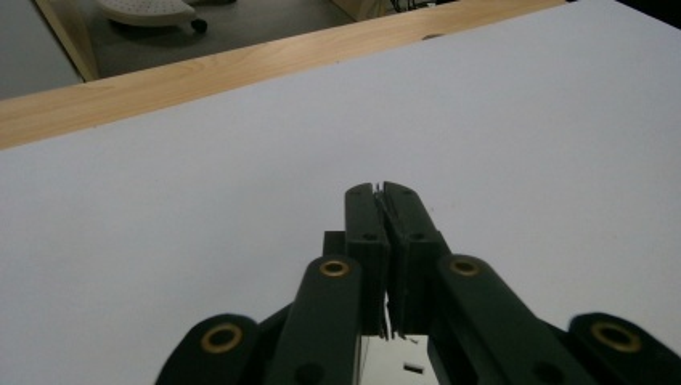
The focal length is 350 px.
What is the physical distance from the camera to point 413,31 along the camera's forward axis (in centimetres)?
40.8

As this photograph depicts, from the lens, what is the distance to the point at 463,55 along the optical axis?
34.2cm

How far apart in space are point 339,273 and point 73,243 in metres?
0.194

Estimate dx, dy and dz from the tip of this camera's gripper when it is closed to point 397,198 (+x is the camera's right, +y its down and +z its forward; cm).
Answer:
(0.6, -0.6, -1.7)

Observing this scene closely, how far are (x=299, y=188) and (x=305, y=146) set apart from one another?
0.039 meters

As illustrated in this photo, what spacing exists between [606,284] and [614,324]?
6.75 inches

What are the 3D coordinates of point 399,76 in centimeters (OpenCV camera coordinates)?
(5.2, -10.5, 31.2)

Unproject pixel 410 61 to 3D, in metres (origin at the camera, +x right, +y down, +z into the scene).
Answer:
(0.066, -0.124, 0.329)

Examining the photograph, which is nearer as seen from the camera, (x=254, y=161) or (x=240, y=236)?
(x=240, y=236)

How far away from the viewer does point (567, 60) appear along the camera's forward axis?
346 mm

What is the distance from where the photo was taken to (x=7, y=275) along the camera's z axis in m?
0.180

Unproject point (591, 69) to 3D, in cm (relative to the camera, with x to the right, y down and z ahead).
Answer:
(24.4, -12.0, 33.7)

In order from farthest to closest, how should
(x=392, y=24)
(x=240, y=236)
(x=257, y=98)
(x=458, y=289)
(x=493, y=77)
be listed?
(x=392, y=24)
(x=493, y=77)
(x=257, y=98)
(x=240, y=236)
(x=458, y=289)

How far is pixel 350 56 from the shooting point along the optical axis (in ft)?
1.205

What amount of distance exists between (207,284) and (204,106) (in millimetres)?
152

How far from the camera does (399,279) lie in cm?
8.0

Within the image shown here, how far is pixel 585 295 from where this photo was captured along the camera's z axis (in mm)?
188

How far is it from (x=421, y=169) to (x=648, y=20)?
40.3 centimetres

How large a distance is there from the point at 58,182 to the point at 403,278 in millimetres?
240

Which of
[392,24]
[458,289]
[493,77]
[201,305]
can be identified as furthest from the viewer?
[392,24]

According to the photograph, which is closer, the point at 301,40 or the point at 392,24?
the point at 301,40

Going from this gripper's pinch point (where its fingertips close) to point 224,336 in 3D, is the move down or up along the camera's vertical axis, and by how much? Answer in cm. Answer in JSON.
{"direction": "down", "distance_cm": 1.7}

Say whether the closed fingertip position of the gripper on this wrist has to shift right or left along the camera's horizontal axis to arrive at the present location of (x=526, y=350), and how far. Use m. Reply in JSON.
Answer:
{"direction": "right", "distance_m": 0.018}

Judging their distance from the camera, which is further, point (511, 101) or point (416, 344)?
point (511, 101)

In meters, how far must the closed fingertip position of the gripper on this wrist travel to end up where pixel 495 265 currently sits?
0.119

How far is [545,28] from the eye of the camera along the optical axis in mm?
389

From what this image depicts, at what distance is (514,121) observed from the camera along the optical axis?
281 mm
